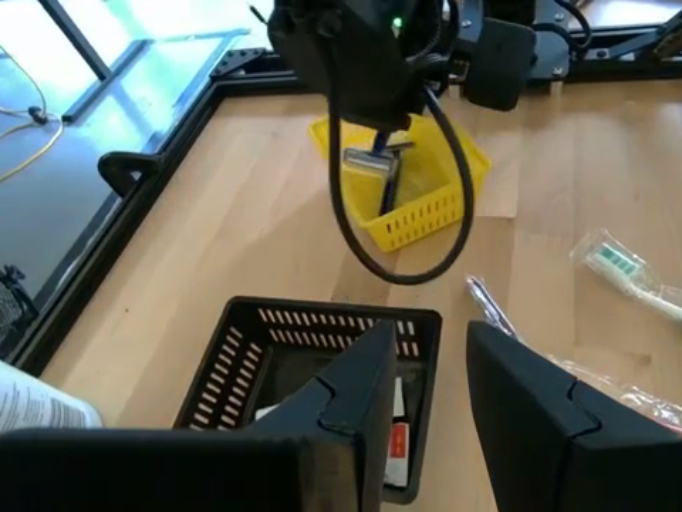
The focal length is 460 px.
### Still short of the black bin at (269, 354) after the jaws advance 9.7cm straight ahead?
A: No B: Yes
B: Yes

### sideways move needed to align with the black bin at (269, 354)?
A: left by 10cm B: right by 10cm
A: left by 10cm

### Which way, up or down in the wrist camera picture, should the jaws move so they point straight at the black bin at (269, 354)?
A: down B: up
A: down

